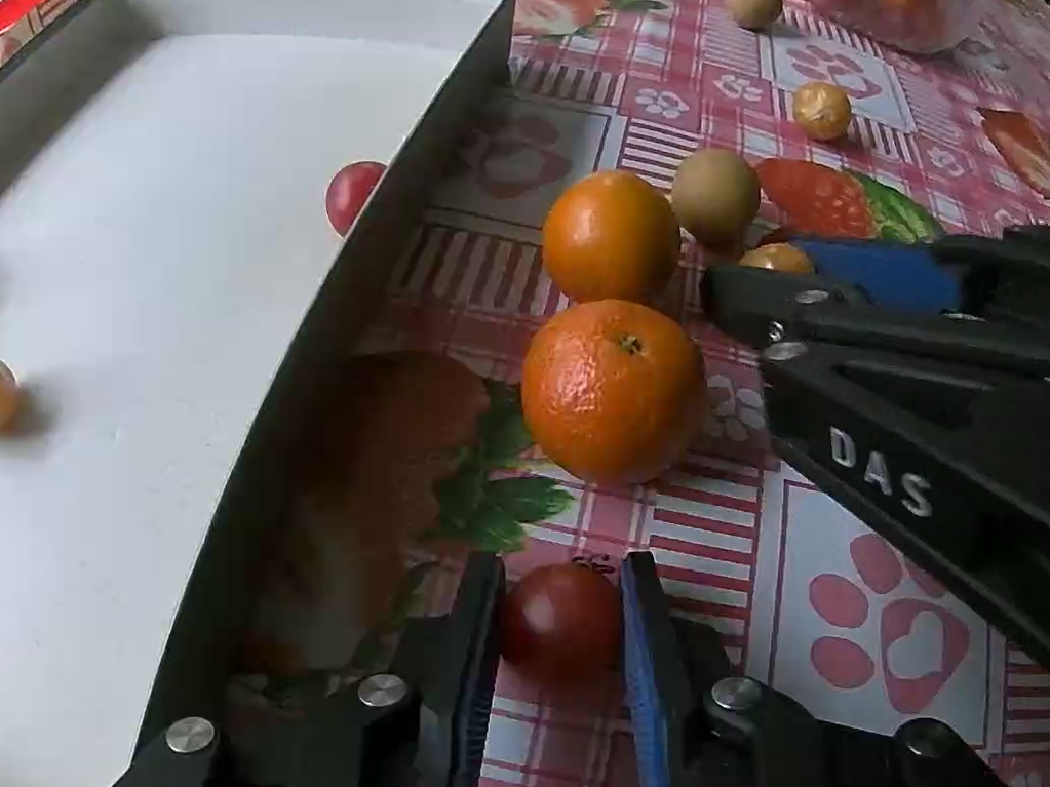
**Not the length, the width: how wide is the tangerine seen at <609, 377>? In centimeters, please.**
3.7 centimeters.

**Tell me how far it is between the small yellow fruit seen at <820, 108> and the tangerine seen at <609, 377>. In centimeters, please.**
15.9 centimeters.

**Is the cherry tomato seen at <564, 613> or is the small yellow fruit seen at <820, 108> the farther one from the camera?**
The small yellow fruit.

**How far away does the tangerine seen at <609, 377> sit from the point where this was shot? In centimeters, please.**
11.9 centimeters.

